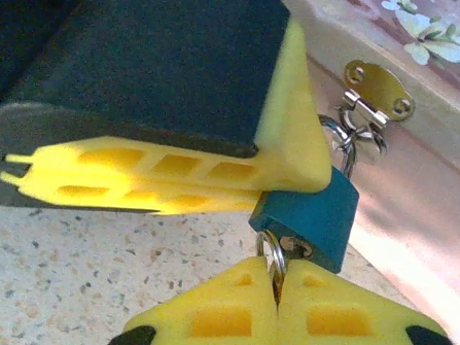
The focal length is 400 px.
How far is the keyhole @ [294, 244] laterally from where the fingertips are (cm)? Just the number. Positive means right. -> 0.4
From where the fingers are now, what move reaches the metal hasp @ [380, 93]? Give all three directions. [cm] Just the number. Positive means right and down and forward. -> (2.9, -3.1, 4.1)
Work out how much the end effector should move sideways and vertically to point at the small teal padlock @ [308, 211]. [cm] Just the number. Count right and down as positive. -> (0.7, -1.5)
Along the approach axis only, how far from the fingertips to the small teal padlock @ [308, 211] (cm)? Just the number. -> 0.7
In the camera on the hand, the keyhole @ [294, 244] is how much up or down from the gripper center line (cm)? Just the number. Count down as positive. -> -0.8
